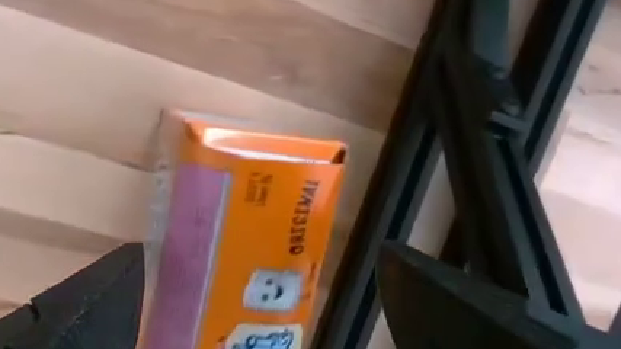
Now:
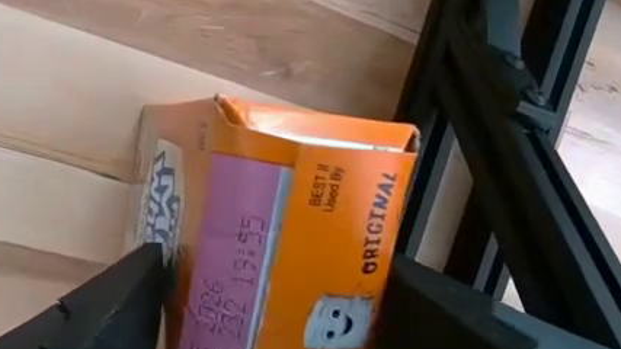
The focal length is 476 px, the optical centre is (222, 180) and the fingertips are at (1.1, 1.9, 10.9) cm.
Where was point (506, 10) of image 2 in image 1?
[494, 23]
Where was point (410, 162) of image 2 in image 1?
[339, 170]
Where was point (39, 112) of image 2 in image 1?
[75, 112]
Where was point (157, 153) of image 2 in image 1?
[161, 151]
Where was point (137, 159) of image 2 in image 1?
[155, 151]
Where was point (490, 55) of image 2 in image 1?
[474, 65]
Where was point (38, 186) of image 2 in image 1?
[72, 173]
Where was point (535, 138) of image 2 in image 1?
[506, 144]
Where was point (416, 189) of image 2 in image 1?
[408, 185]
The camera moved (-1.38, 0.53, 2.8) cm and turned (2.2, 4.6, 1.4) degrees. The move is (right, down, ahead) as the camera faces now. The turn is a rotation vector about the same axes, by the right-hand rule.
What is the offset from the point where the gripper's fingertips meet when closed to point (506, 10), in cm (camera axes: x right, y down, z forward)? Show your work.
Match in image 1: (494, 23)
Lens distortion: small
With the camera's turn undone = (494, 23) rotated by (-2.2, -4.6, -1.4) degrees = (439, 43)
Shift in x = 439 - 506 = -67 px
Pixels from centre = 439 - 222 = 217 px
Depth = (focal length × move right - pixels from centre × move ahead) / shift = (476 × (-1.38) - 217 × 2.8) / (-67) = (-656.88 - 607.6) / (-67) = -1264.48 / (-67) = 18.9 cm
Right of the camera ≈ 11.5 cm
Down from the camera ≈ -6.8 cm
From the fingertips = (right, down, depth) - fingertips = (11.5, -6.8, 18.9) - (1.1, 1.9, 10.9) = (10.4, -8.7, 8.0) cm
Would closing now pinch that exact spot? no
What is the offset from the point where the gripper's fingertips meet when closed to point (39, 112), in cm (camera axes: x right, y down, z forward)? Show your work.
Match in image 1: (75, 112)
Lens distortion: small
With the camera's turn undone = (75, 112) rotated by (-2.2, -4.6, -1.4) degrees = (31, 133)
Shift in y = 133 - 112 = 21 px
Pixels from centre = 133 - 180 = -47 px
Depth = (focal length × move down - pixels from centre × move ahead) / shift = (476 × 0.53 - (-47) × 2.8) / 21 = (252.28 - (-131.6)) / 21 = 383.88 / 21 = 18.3 cm
Right of the camera = (x - centre x) × depth / focal length = (39 - 222) × 18.3 / 476 = -7.0 cm
Down from the camera = (y - centre y) × depth / focal length = (112 - 180) × 18.3 / 476 = -2.6 cm
From the fingertips = (right, down, depth) - fingertips = (-7.0, -2.6, 18.3) - (1.1, 1.9, 10.9) = (-8.1, -4.5, 7.4) cm
Would closing now pinch that exact spot? no
